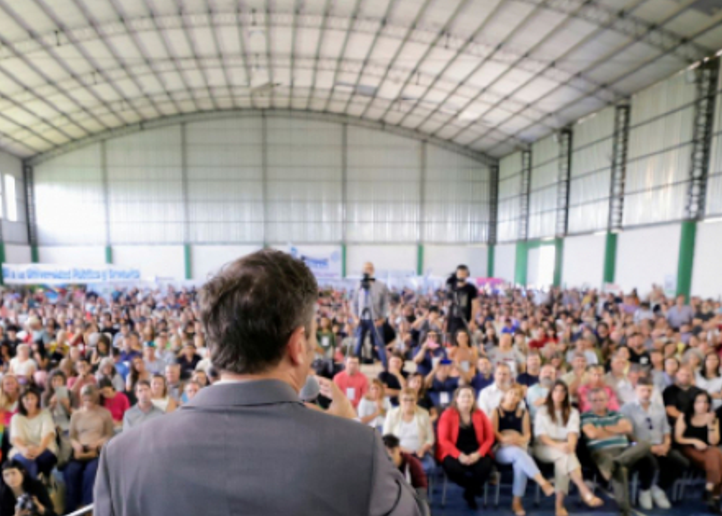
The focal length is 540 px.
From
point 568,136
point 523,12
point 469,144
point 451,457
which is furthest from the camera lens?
point 469,144

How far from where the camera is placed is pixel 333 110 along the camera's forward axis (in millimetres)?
27548

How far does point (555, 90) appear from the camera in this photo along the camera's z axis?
2132 centimetres

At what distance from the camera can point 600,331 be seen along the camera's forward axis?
34.8ft

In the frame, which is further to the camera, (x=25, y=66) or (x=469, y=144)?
(x=469, y=144)

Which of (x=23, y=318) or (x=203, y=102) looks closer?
(x=23, y=318)

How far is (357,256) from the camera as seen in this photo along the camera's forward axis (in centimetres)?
2862

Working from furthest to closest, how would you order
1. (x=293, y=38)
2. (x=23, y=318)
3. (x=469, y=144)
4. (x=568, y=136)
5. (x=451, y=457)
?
(x=469, y=144) → (x=568, y=136) → (x=293, y=38) → (x=23, y=318) → (x=451, y=457)

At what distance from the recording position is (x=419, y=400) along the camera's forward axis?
619 centimetres

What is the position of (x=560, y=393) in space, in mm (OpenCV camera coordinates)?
(1828, 1294, 5194)

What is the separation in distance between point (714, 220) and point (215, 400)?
19.3 meters

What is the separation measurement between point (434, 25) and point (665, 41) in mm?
6278

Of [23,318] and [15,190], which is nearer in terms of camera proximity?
[23,318]

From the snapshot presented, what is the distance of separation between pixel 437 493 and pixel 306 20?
52.9 feet

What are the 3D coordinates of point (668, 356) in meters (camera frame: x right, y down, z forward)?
(3.75, 1.27, 7.13)

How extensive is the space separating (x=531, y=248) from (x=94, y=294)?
65.6 feet

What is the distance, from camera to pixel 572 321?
12696 millimetres

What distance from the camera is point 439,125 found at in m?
27.2

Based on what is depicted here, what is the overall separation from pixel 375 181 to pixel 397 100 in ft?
16.3

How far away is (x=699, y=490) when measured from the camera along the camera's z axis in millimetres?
5694

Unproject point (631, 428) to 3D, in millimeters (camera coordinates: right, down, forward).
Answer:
(2511, 1637, 5302)

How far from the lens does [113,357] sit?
23.9 ft

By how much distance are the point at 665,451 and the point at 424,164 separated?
24.9 metres
